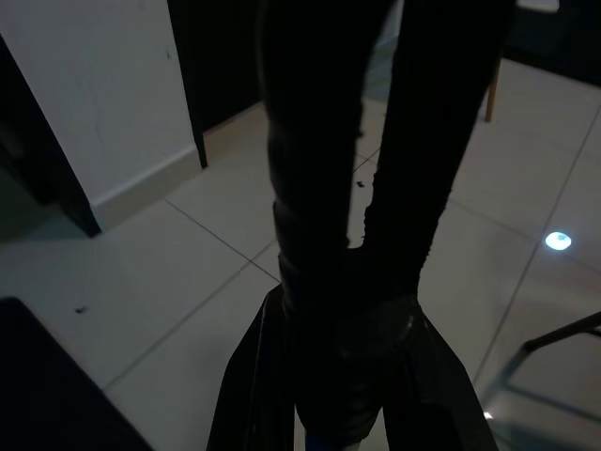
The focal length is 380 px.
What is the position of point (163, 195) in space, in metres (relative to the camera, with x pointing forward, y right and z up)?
(1.062, -0.384, 0.069)

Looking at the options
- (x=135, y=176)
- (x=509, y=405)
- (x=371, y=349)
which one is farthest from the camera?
(x=135, y=176)

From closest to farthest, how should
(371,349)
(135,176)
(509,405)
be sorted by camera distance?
(371,349) → (509,405) → (135,176)

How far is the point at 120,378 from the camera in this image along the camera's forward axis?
752 mm

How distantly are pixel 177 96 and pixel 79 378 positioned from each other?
0.662 meters

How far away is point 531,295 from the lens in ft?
3.034

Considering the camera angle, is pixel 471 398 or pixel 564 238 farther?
pixel 564 238

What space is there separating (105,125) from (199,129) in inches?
10.37

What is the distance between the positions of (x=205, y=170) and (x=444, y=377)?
3.717ft

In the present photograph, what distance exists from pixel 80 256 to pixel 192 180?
0.356m

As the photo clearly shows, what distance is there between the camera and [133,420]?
0.707 meters

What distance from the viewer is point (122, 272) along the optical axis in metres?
0.894

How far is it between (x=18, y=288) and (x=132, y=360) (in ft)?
1.077

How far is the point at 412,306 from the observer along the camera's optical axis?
0.229 feet

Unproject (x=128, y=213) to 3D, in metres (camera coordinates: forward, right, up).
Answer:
(0.993, -0.453, 0.018)

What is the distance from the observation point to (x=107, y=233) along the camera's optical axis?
37.96 inches

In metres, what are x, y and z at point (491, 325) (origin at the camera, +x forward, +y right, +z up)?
(0.867, 0.433, -0.240)

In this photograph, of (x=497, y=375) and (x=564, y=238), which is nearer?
(x=497, y=375)

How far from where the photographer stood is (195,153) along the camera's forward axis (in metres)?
1.076

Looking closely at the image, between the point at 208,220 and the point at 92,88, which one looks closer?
the point at 92,88

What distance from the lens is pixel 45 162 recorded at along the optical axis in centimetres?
82.2

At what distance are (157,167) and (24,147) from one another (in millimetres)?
287

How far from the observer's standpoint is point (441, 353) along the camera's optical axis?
0.072m
